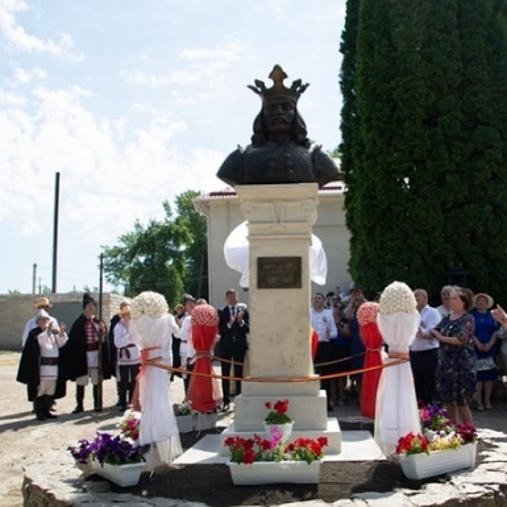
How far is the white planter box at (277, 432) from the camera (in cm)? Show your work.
Opposite edges: (264, 432), (292, 432)
Real span ≈ 24.1 cm
Apparent span = 292 - 264 = 28 px
Focal length ≈ 590 px
Depth = focal length × real span / apparent span = 590 × 24.1 / 28 = 507.8 cm
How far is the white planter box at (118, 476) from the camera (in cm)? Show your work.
Opposite edges: (92, 467), (144, 468)
Real span ≈ 39.4 cm
Apparent span = √((144 - 92)² + (468 - 467)²) = 52 px
Depth = focal length × real span / apparent span = 590 × 39.4 / 52 = 447.0 cm
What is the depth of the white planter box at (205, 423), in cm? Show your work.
Opposite edges: (193, 419), (217, 419)
Real span ≈ 28.6 cm
Apparent span = 217 - 193 = 24 px
Depth = focal length × real span / apparent span = 590 × 28.6 / 24 = 703.1 cm
